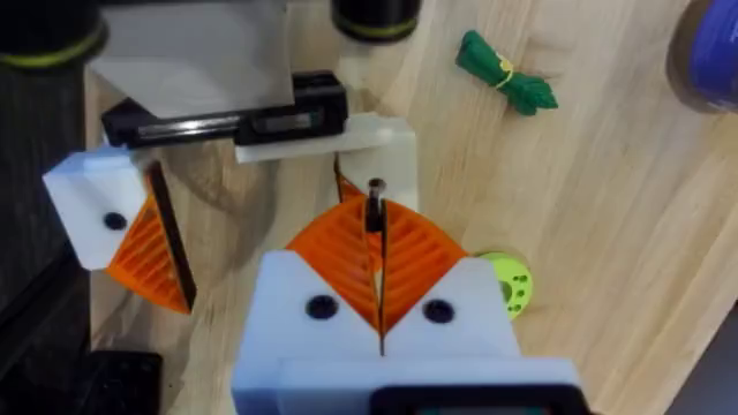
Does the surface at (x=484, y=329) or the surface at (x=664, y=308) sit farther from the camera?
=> the surface at (x=664, y=308)
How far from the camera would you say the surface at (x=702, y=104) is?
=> about 43.1 cm
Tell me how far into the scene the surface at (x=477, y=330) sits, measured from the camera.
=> about 13.1 cm
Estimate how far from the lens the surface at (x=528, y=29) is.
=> about 37.4 cm
